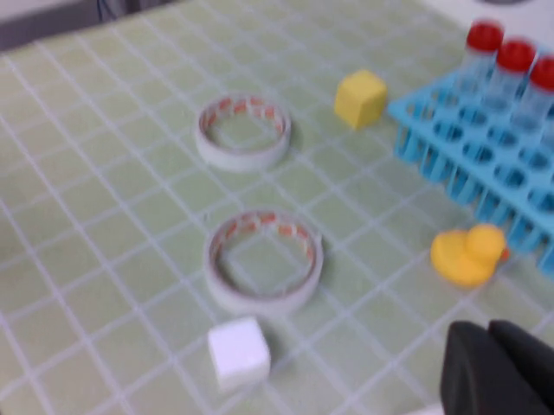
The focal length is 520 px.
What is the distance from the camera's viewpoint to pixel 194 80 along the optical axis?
615 millimetres

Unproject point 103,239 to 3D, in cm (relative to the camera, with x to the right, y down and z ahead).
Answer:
(-14.4, 2.0, 45.6)

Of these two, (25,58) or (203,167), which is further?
(25,58)

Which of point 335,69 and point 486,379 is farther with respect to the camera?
point 335,69

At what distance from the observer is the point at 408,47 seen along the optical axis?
2.220 ft

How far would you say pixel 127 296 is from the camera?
418mm

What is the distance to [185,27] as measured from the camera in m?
0.688

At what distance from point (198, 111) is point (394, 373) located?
325mm

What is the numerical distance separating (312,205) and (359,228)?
0.049 meters

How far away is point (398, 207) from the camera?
1.620 ft

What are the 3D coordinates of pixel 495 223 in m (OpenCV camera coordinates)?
(0.205, 0.007, 0.479)

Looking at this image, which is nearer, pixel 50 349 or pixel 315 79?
pixel 50 349

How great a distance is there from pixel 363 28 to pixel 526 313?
1.445 ft

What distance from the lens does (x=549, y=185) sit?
1.450 feet

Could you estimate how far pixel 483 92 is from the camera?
0.509 meters

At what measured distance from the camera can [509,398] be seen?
0.268ft

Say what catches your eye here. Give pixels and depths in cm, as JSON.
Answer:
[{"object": "rack", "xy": [467, 147], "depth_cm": 48.9}, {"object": "small white cube", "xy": [238, 349], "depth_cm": 36.3}]

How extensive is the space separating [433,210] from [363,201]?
66mm
